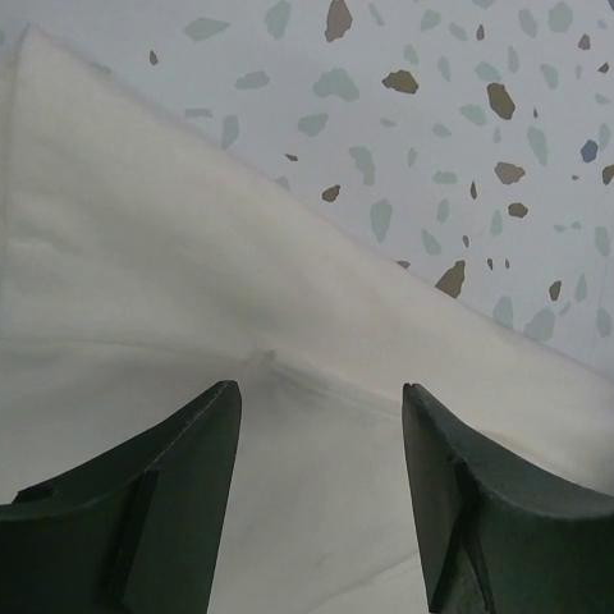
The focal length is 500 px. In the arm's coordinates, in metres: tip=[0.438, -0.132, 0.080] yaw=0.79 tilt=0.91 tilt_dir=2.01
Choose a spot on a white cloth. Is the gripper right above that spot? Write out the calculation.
White cloth: pixel (118, 269)
Spot straight below the gripper: (259, 368)
Offset right in the picture ≈ -0.055 m
Offset up in the picture ≈ 0.040 m
Picture right, in the arm's axes = (cos(yaw), sin(yaw)) = (cos(0.79), sin(0.79)) = (0.704, 0.710)
Picture up, in the arm's axes = (-sin(yaw), cos(yaw)) = (-0.710, 0.704)
Move = offset right * picture right + offset up * picture up = -0.055 * (0.704, 0.710) + 0.040 * (-0.710, 0.704) = (-0.067, -0.011) m
Goal = tip + move = (0.438, -0.132) + (-0.067, -0.011) = (0.371, -0.143) m
Distance to move = sqrt((-0.067)^2 + (-0.011)^2) = 0.068 m
Lined up (within 0.02 m)? 0.068 >= 0.02, so no
